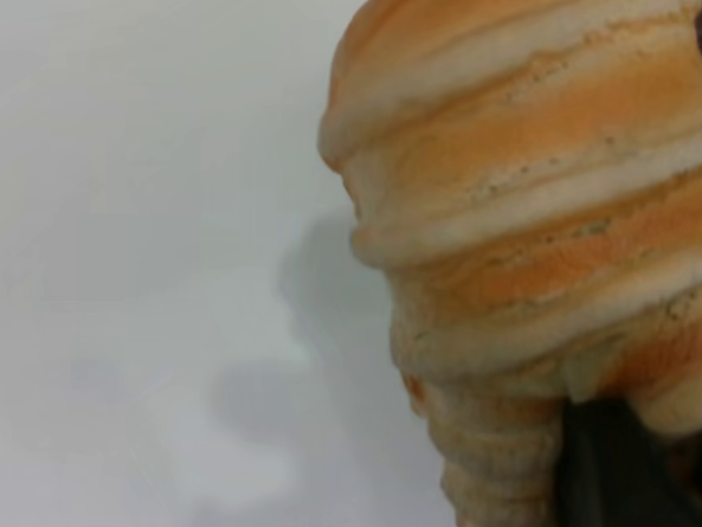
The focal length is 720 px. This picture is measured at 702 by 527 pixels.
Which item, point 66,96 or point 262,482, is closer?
point 262,482

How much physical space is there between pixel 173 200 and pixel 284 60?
0.275ft

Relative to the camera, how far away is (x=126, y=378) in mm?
314

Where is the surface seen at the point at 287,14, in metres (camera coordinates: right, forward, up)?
(-0.030, 0.347, 0.117)

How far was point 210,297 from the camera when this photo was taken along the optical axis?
0.322 metres

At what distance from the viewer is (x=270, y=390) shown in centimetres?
31.5

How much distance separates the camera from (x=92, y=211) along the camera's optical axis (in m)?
0.327

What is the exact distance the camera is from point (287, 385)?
1.036 feet

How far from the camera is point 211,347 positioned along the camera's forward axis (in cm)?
31.7

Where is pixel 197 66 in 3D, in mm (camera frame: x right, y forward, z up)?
(-71, 341, 91)

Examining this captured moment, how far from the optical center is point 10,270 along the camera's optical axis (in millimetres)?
321

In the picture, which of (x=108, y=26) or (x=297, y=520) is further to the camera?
(x=108, y=26)

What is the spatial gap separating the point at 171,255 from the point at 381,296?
0.096m

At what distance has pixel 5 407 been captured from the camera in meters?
0.310

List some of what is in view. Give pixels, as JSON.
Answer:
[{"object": "striped orange bread", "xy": [542, 186]}]

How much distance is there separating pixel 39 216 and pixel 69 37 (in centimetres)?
8.5

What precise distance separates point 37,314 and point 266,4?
0.176m
